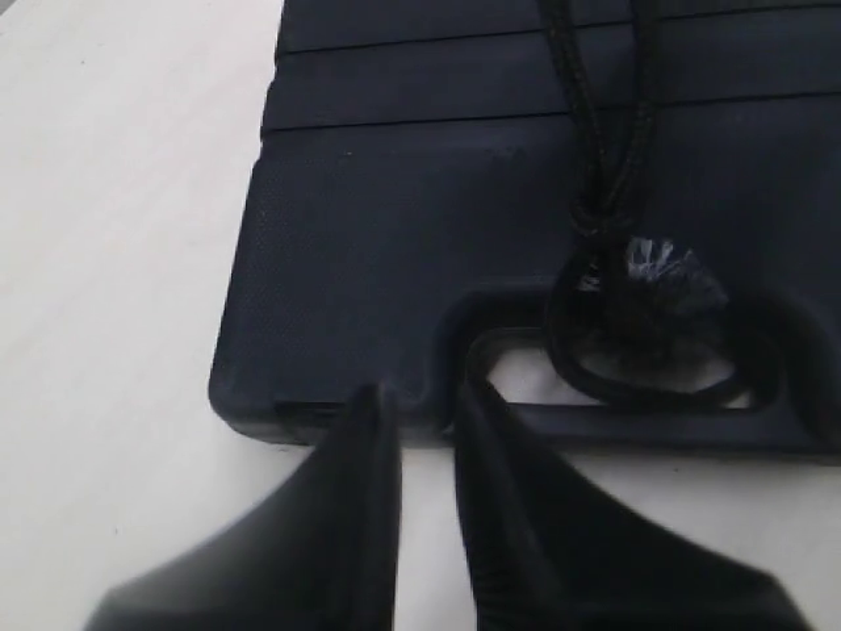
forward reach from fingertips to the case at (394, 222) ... 0.11 meters
